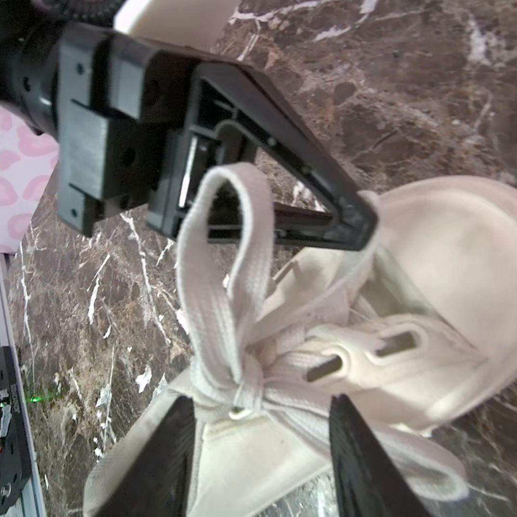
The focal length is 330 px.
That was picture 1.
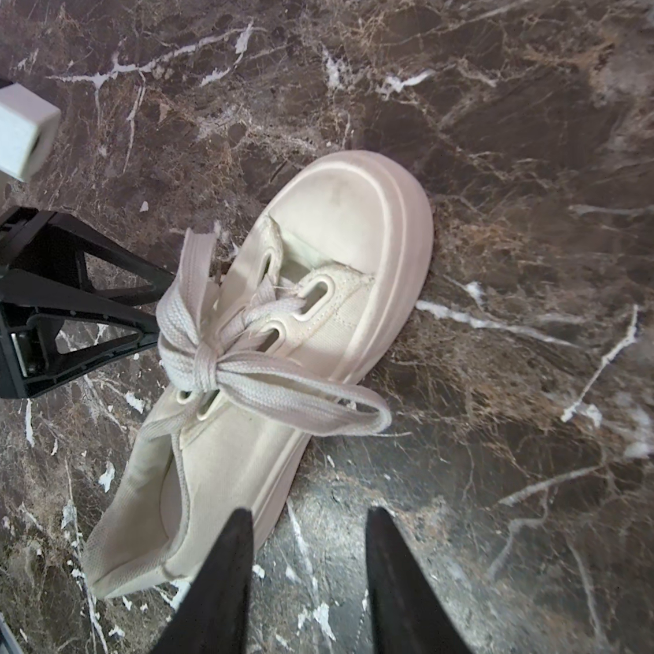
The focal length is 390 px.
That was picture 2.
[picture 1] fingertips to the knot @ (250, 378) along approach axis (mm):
26
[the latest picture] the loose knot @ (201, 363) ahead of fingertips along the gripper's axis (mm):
83
